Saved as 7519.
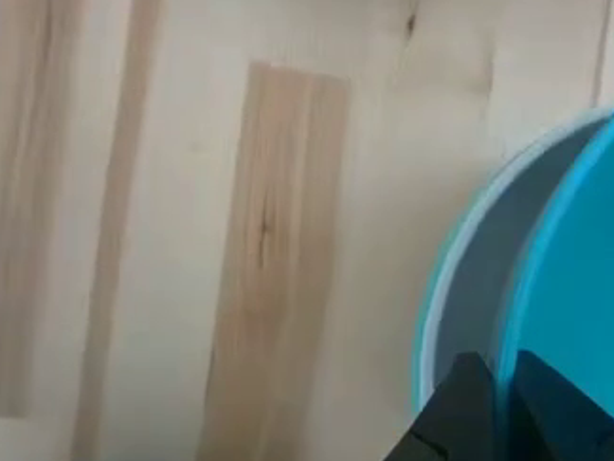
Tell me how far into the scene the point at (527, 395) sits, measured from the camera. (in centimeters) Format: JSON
{"result_cm": 8.0}
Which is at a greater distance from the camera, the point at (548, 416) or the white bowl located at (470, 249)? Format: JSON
{"result": "white bowl located at (470, 249)"}
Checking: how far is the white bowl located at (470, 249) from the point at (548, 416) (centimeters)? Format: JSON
{"result_cm": 15.1}
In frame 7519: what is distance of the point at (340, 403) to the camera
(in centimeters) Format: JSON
{"result_cm": 22.8}
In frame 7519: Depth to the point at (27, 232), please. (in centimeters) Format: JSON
{"result_cm": 23.6}
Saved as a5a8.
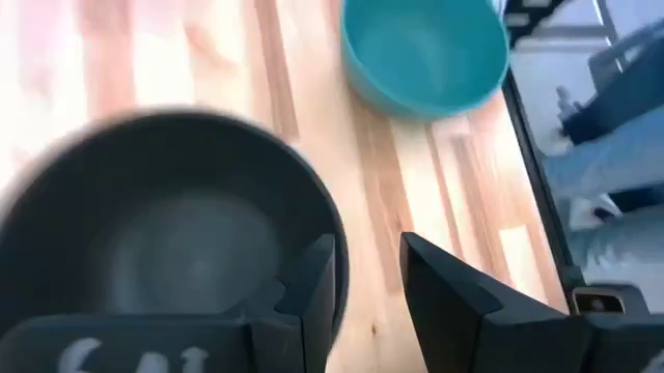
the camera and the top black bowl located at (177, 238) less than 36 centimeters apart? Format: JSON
{"result": true}
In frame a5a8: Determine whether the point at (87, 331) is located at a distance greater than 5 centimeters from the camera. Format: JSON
{"result": false}
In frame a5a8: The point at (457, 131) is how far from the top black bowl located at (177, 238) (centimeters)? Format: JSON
{"result_cm": 27.2}
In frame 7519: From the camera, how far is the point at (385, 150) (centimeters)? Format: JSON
{"result_cm": 23.1}
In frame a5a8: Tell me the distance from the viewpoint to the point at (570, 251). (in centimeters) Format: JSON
{"result_cm": 33.6}
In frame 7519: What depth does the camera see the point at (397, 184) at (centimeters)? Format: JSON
{"result_cm": 23.1}
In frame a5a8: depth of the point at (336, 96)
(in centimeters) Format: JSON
{"result_cm": 32.0}
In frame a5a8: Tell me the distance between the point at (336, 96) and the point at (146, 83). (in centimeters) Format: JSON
{"result_cm": 16.7}
